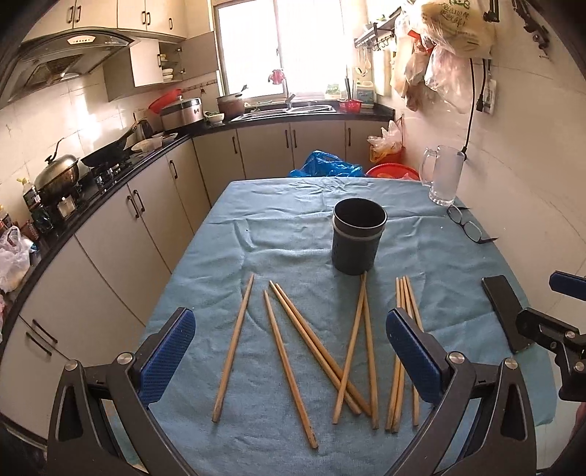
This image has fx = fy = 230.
[request] Is the stove at [110, 172] at less than 37 centimetres from the camera?
[reply] No.
[request] depth from camera for the dark round utensil holder at [359, 238]
In centimeters, please. Just the number.
[reply] 30.3
[request] Identify the one closer to the camera: the spot at [347, 241] or the blue tablecloth at [278, 220].
[reply] spot at [347, 241]
[request] Report the depth value at the spot at [433, 364]. In centimeters, please. Just the number.
[reply] 6.3
[request] Along the viewing direction, how far away is the spot at [432, 285]? In centimeters, please. Just the number.
[reply] 32.0
[request] Any idea how far the stove at [110, 172] is from the spot at [174, 165]? In centimeters, please. Just the number.
[reply] 45.8
